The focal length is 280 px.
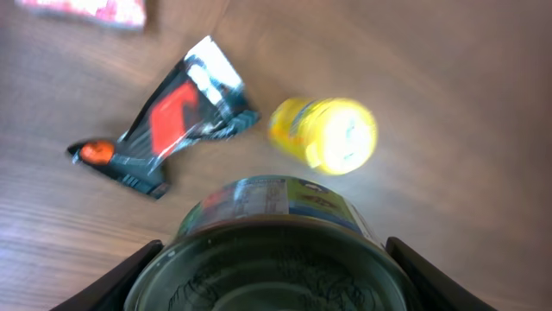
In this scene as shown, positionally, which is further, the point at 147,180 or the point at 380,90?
the point at 380,90

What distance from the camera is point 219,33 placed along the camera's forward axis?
243 millimetres

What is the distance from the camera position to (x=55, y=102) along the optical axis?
8.25 inches

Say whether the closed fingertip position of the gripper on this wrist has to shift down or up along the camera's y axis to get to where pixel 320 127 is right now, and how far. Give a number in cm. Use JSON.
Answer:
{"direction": "up", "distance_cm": 5.4}

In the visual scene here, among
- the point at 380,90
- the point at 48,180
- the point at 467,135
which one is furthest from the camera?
the point at 467,135

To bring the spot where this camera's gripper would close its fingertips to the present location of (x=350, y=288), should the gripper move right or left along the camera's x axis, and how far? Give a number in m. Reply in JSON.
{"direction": "right", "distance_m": 0.019}

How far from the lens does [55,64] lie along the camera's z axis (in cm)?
20.5

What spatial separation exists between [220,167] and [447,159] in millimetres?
323

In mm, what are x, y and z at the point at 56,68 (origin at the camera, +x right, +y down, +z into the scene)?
(-163, -65, 205)

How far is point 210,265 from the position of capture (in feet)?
0.215

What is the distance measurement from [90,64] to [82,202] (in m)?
0.112

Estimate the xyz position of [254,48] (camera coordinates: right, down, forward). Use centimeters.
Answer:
(-2.1, -9.9, 25.8)

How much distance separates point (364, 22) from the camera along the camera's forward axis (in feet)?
0.970

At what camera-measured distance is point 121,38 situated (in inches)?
8.53

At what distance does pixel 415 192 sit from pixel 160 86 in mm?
343

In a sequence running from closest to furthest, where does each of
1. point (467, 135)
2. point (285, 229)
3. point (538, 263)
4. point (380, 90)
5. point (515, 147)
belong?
1. point (285, 229)
2. point (380, 90)
3. point (467, 135)
4. point (515, 147)
5. point (538, 263)

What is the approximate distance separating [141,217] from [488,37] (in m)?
0.477

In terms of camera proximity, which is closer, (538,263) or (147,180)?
(147,180)

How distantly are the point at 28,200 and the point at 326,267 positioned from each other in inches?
10.09

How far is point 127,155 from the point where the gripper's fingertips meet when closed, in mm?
158

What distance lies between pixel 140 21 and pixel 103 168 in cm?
11.0

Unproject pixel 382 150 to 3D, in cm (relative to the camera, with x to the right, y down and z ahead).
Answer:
(13.1, -0.7, 34.5)

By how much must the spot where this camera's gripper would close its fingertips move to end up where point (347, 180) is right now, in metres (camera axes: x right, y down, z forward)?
(0.085, -0.005, 0.238)

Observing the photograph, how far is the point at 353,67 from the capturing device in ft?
0.993

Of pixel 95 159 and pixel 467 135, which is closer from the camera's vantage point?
pixel 95 159

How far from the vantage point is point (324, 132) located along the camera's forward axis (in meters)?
0.197

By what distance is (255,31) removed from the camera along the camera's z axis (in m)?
0.255
